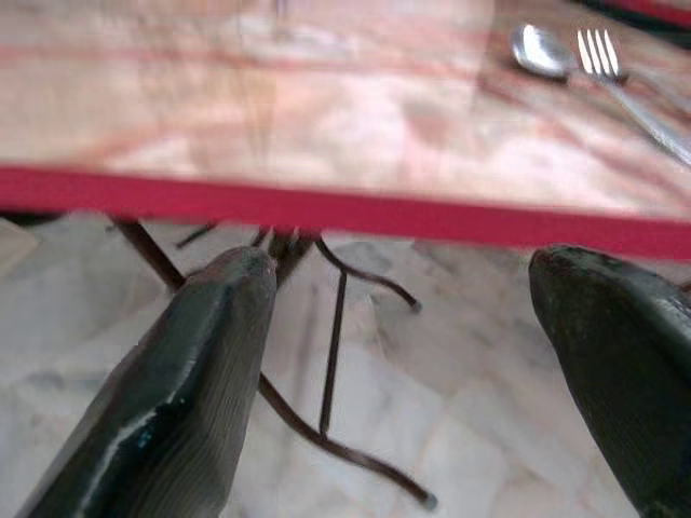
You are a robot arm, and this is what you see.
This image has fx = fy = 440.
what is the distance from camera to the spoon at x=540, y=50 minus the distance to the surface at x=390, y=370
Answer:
roughly -0.677 meters
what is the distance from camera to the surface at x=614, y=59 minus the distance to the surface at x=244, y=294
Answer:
roughly 0.229 meters
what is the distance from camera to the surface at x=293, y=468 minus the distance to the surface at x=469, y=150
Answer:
roughly 0.602 meters
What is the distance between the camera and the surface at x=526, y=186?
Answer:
roughly 0.178 meters
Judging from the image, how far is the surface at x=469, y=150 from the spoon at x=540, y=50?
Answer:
roughly 0.145 meters
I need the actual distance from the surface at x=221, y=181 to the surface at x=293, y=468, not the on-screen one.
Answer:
roughly 0.768 meters
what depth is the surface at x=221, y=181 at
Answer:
roughly 0.165 meters
